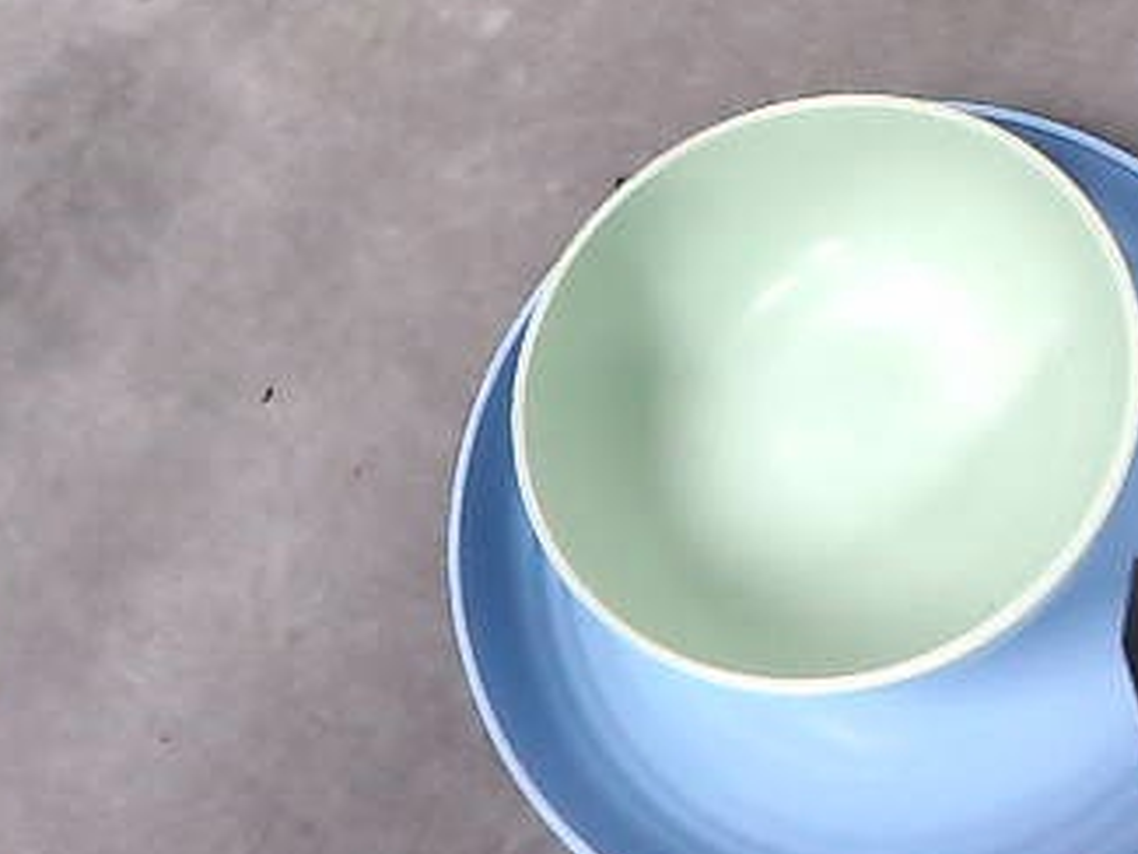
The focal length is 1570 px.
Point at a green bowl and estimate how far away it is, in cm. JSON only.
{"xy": [835, 358], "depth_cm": 39.6}
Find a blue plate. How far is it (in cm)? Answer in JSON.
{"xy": [964, 813], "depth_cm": 33.3}
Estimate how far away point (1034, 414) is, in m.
0.369
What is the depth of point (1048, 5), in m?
0.421
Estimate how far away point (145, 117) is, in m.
0.545
